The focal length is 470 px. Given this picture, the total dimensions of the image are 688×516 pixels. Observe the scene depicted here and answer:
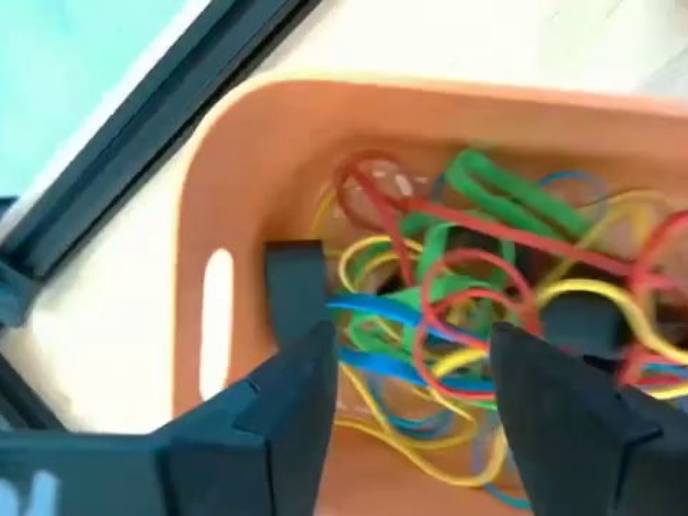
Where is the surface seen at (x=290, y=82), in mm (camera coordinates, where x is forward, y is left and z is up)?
(103, 12, 39)

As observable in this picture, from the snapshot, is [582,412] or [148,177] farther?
[148,177]

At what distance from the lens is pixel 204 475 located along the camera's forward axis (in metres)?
0.041

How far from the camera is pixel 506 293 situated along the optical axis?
0.488 feet

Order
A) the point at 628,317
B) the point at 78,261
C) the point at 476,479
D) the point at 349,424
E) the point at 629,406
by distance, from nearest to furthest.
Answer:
the point at 629,406 → the point at 628,317 → the point at 476,479 → the point at 349,424 → the point at 78,261

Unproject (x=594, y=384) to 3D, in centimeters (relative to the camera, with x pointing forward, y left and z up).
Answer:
(7.2, -4.0, -2.0)

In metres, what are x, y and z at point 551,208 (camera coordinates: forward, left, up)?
(0.150, -0.068, 0.016)

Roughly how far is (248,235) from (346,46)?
82mm

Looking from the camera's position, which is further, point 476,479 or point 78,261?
point 78,261

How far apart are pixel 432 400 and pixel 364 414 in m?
0.030

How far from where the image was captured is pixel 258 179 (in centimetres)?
14.3

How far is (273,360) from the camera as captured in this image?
0.084 metres

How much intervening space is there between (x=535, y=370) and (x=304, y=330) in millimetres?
88

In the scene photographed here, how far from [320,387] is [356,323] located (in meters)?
0.081

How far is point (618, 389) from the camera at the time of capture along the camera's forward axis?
70mm

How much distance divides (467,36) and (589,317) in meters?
0.105

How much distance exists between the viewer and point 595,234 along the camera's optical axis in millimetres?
153

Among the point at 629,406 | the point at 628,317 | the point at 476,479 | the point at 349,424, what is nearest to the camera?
the point at 629,406

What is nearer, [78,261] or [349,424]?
[349,424]

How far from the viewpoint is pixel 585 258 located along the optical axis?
5.47 inches

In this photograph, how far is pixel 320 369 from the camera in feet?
0.273

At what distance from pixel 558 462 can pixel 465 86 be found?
0.235ft

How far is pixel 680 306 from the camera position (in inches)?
6.05
